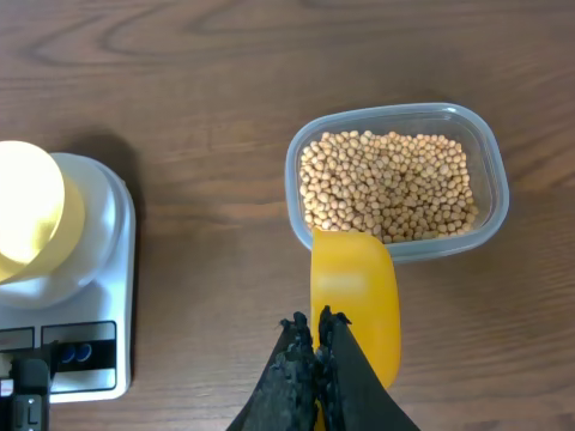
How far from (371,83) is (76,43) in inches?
13.65

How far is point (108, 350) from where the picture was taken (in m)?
0.33

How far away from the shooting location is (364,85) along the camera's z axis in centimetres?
39.6

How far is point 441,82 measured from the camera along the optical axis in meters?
0.39

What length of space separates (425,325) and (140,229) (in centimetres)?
27.3

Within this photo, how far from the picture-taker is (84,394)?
0.33 metres

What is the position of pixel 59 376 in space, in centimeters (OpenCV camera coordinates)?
(-19.0, 13.4, 33.0)

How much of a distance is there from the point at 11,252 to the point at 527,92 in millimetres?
504

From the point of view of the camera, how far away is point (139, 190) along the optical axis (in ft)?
1.28

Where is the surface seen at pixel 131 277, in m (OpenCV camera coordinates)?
(-0.138, 0.055, 0.349)

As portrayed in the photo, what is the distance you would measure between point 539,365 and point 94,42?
55.6cm

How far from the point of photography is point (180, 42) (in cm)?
44.2

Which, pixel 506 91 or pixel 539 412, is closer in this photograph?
pixel 539 412

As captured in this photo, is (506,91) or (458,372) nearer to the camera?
(458,372)

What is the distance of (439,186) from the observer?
1.025 ft

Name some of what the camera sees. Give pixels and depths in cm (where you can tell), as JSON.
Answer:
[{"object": "yellow scoop", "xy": [356, 287]}, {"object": "beans", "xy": [386, 186], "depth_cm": 30.8}, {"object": "clear tub", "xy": [497, 213]}]

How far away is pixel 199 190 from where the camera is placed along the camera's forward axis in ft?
1.25

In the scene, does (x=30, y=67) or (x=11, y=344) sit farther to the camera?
(x=30, y=67)
